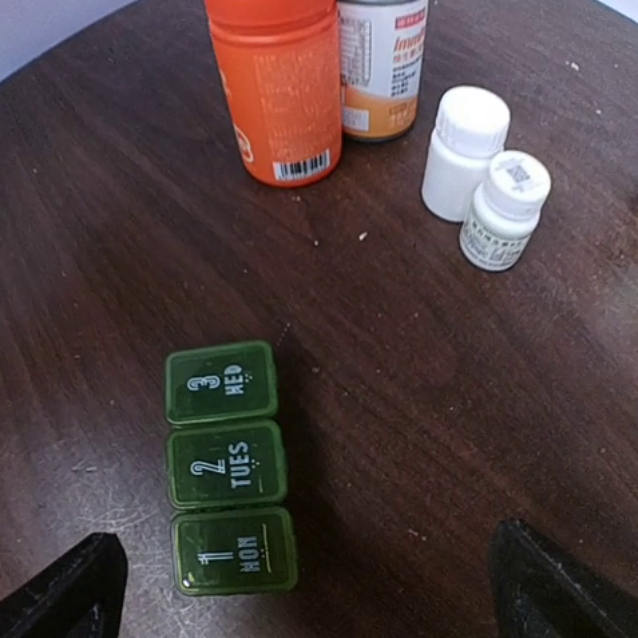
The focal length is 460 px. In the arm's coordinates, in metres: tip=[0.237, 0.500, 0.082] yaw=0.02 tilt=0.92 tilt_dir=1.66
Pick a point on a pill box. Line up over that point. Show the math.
Pill box: at (229, 551)
Spot straight below the gripper: (324, 551)
Offset right in the image ~ -0.029 m
Offset up in the image ~ 0.000 m
Image right, in the arm's axes = (cos(yaw), sin(yaw)) = (cos(0.02), sin(0.02)) = (1.000, 0.020)
Image up, in the arm's axes = (-sin(yaw), cos(yaw)) = (-0.020, 1.000)
Move = offset right * image right + offset up * image up = -0.029 * (1.000, 0.020) + 0.000 * (-0.020, 1.000) = (-0.029, -0.001) m
Target = tip + move = (0.237, 0.500) + (-0.029, -0.001) = (0.208, 0.499) m
Distance to move = sqrt((-0.029)**2 + (-0.001)**2) = 0.029 m
Lined up before the move (within 0.02 m)? 0.029 >= 0.02, so no
